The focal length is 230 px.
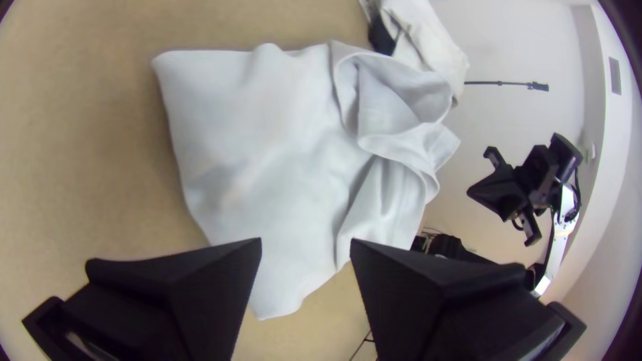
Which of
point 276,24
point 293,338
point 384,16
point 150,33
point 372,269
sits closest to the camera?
point 372,269

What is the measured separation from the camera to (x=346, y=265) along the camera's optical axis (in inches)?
12.47

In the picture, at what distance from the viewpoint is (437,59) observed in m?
0.327

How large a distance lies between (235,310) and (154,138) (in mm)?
119

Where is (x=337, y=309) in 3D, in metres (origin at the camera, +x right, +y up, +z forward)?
(0.050, -0.191, 0.316)

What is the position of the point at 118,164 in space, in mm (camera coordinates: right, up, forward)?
(-117, 13, 110)

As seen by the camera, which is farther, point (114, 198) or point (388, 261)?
point (114, 198)

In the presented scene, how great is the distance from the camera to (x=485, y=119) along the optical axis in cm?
99.3

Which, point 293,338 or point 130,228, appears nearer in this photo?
point 130,228

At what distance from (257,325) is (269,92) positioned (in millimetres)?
218

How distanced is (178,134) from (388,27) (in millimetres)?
359

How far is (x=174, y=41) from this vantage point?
0.124 metres

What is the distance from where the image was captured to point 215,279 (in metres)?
0.062

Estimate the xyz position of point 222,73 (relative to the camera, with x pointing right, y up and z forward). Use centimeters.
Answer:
(-5.5, 7.4, 13.4)

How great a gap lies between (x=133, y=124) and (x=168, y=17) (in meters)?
0.086

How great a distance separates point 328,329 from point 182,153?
1.047 feet

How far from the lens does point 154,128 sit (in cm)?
12.6

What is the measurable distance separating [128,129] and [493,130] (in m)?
1.525

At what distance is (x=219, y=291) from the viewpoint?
0.208 feet

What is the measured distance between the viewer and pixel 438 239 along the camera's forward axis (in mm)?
444

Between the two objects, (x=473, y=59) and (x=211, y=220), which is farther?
(x=473, y=59)

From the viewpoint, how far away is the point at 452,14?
2.905ft

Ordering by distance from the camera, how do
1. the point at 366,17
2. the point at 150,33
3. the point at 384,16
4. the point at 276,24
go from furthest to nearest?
the point at 366,17 > the point at 384,16 > the point at 276,24 > the point at 150,33
